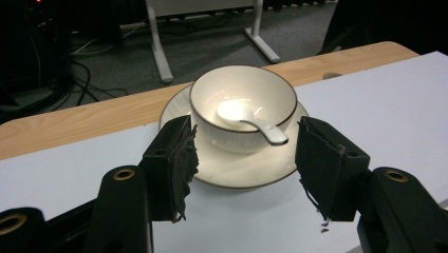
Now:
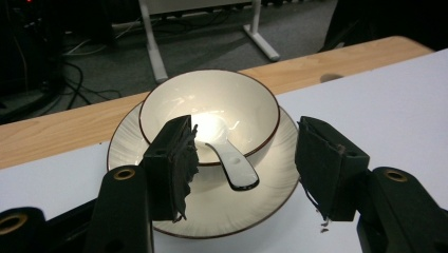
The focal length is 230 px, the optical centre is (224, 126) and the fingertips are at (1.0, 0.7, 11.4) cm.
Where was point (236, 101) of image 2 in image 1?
[258, 91]
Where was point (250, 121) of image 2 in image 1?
[271, 107]
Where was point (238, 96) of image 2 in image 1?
[260, 87]
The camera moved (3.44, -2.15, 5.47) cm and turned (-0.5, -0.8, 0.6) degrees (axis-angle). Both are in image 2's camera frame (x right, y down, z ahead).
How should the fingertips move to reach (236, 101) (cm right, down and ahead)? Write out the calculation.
In image 1: (258, 91)
Lens distortion: small
With the camera's turn undone = (258, 91) rotated by (0.5, 0.8, -0.6) degrees = (261, 88)
Shift in x = 261 - 236 = 25 px
Pixels from centre = 261 - 224 = 37 px
Depth = (focal length × move right - pixels from centre × move ahead) / shift = (230 × 3.44 - 37 × 5.47) / 25 = (791.2 - 202.39) / 25 = 588.81 / 25 = 23.6 cm
Right of the camera = (x - centre x) × depth / focal length = (236 - 224) × 23.6 / 230 = 1.2 cm
Down from the camera = (y - centre y) × depth / focal length = (101 - 126) × 23.6 / 230 = -2.6 cm
From the fingertips = (right, down, depth) - fingertips = (1.2, -2.6, 23.6) - (1.0, 0.7, 11.4) = (0.2, -3.3, 12.2) cm
Between the fingers? no
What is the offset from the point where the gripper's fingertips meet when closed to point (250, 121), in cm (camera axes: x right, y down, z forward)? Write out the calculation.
In image 1: (271, 107)
Lens distortion: small
With the camera's turn undone = (271, 107) rotated by (0.5, 0.8, -0.6) degrees = (274, 104)
Shift in x = 274 - 250 = 24 px
Pixels from centre = 274 - 224 = 50 px
Depth = (focal length × move right - pixels from centre × move ahead) / shift = (230 × 3.44 - 50 × 5.47) / 24 = (791.2 - 273.5) / 24 = 517.7 / 24 = 21.6 cm
Right of the camera = (x - centre x) × depth / focal length = (250 - 224) × 21.6 / 230 = 2.4 cm
Down from the camera = (y - centre y) × depth / focal length = (121 - 126) × 21.6 / 230 = -0.5 cm
From the fingertips = (right, down, depth) - fingertips = (2.4, -0.5, 21.6) - (1.0, 0.7, 11.4) = (1.4, -1.2, 10.2) cm
Between the fingers? no
